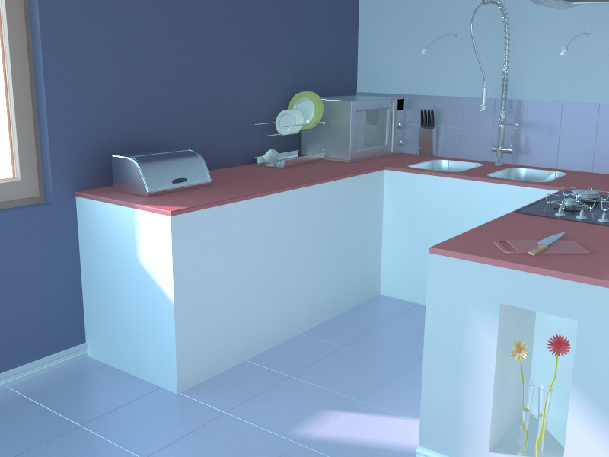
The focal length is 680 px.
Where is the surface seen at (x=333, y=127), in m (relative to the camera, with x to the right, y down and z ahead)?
(0.17, -0.58, 3.88)

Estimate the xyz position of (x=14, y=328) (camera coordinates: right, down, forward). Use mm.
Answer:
(-1175, 406, 2803)

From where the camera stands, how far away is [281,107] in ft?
12.8

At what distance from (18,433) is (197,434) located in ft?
2.08

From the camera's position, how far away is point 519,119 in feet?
12.5

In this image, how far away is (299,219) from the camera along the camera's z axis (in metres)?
3.20

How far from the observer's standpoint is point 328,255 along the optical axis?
344 cm

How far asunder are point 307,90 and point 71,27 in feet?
5.23

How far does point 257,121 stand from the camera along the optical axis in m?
3.75

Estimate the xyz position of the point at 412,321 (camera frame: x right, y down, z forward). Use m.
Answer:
(0.56, 0.49, 3.50)

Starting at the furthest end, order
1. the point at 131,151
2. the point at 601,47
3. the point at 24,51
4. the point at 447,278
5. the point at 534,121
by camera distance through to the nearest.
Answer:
the point at 534,121 > the point at 601,47 > the point at 131,151 > the point at 24,51 > the point at 447,278

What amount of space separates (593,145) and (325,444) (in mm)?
2262

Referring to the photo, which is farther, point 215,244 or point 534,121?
point 534,121

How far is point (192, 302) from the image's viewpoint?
2729 millimetres

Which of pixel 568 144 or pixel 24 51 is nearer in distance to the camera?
pixel 24 51

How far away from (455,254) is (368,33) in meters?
2.66

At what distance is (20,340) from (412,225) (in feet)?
6.61

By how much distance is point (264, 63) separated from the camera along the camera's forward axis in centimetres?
372

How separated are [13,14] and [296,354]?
1832 mm

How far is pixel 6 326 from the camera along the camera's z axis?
277 centimetres

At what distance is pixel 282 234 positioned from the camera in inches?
123

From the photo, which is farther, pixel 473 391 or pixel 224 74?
pixel 224 74

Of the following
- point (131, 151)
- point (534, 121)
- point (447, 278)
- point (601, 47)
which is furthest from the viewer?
point (534, 121)
